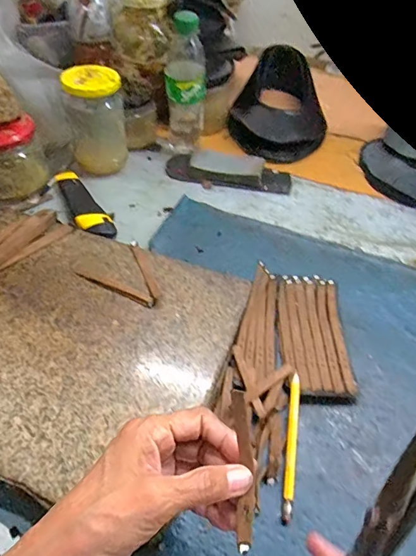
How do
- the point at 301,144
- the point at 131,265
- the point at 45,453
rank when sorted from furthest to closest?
the point at 301,144 > the point at 131,265 > the point at 45,453

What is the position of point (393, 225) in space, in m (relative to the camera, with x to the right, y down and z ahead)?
(0.246, -0.069, 0.556)

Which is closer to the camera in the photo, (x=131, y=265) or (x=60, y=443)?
(x=60, y=443)

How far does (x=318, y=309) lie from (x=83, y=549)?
321 millimetres

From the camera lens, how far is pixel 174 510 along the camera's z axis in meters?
0.226

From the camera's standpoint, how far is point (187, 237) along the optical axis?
0.520 meters

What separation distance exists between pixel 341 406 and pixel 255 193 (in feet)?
1.023

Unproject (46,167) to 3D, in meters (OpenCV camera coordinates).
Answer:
(-0.217, -0.148, 0.562)

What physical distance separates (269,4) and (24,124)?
1078 mm

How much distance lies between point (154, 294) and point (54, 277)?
0.108m

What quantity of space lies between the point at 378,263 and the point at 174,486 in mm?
384

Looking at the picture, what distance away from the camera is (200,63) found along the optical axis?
0.554 meters

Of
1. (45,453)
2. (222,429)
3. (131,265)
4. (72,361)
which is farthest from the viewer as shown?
(131,265)

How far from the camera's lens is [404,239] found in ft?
1.769

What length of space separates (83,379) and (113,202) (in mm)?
271

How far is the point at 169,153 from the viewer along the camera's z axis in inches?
24.80

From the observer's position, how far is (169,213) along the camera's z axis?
547mm

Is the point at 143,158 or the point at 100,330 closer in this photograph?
the point at 100,330

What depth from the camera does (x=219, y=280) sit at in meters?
0.450

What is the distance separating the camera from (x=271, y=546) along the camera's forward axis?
0.315 metres

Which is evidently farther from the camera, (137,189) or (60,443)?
(137,189)

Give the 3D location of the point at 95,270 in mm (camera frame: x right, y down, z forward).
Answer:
(-120, -8, 447)

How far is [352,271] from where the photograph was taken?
1.618 feet
